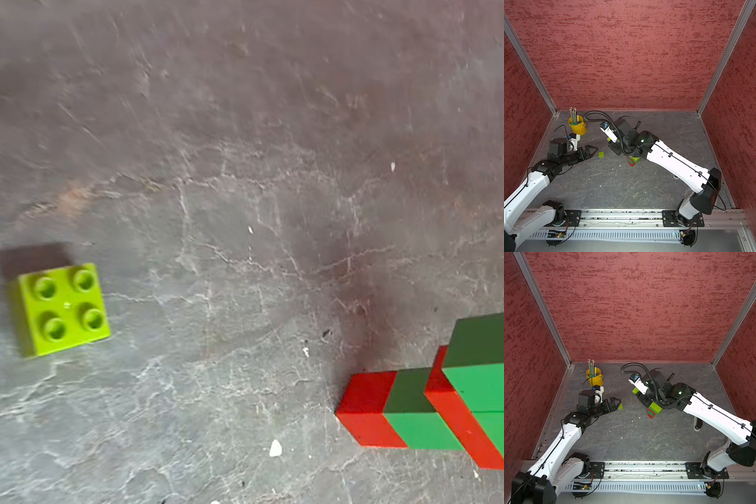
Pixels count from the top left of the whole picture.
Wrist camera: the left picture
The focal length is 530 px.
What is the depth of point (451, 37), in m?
0.56
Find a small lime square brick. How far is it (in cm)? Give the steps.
Location: (61, 308)
Edge pixels: (52, 269), (69, 348)
Span in the image = sqrt((69 - 52)^2 + (348 - 269)^2) = 81 px
Physical span: about 3.2 cm
Distance = focal length * physical span / span in the image = 530 * 3.2 / 81 = 20.9 cm
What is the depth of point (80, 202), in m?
0.26
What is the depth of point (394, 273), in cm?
41.5
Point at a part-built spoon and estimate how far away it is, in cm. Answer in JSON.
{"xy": [479, 410], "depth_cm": 26.6}
